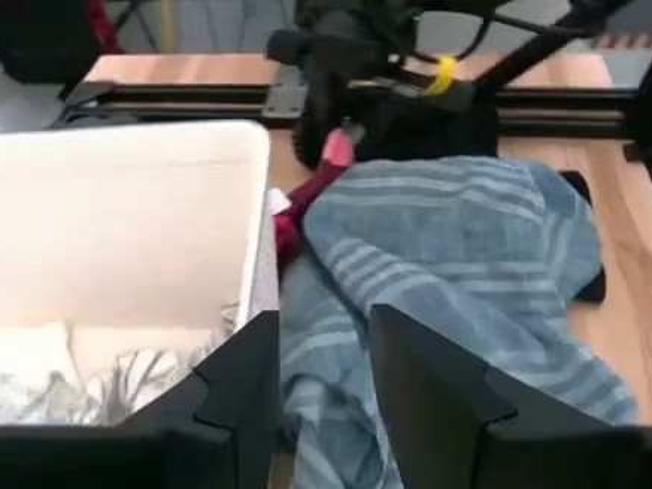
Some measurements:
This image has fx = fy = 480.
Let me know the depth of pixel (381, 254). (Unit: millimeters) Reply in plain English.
From the viewpoint of this photo, pixel (381, 254) is 391 millimeters away.
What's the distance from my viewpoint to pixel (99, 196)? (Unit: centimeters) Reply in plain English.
Pixel (99, 196) appears at a camera distance of 32.8 centimeters.
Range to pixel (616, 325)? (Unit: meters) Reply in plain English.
From where the picture was taken, pixel (616, 325) is about 0.443 meters away.
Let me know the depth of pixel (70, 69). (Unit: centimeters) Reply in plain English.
The range from the camera to pixel (70, 69) is 195.4 centimeters.
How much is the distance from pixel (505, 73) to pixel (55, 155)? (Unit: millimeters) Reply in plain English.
Measured in 3D, the distance from pixel (505, 73) to pixel (55, 155) is 465 millimeters.
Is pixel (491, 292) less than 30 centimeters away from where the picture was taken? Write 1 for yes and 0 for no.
0
